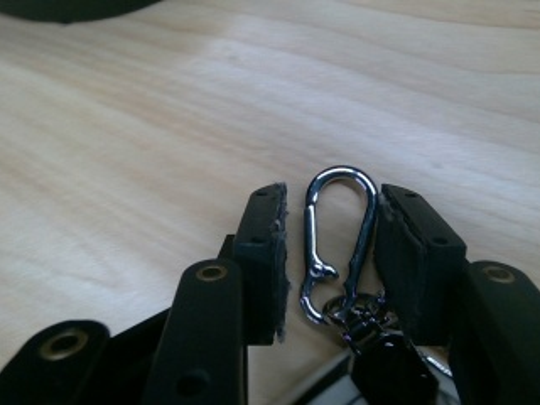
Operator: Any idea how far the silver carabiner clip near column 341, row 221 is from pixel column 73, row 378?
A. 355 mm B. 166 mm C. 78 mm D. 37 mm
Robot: C.
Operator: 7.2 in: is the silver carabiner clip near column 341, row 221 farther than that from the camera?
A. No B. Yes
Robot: A.
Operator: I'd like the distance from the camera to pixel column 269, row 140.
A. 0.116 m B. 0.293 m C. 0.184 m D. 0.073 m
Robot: A.
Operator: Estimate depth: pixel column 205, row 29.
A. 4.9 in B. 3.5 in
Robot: A.
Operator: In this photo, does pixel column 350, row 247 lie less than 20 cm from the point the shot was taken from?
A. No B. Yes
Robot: B.
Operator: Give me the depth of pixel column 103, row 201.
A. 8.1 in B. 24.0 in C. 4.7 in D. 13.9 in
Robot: C.
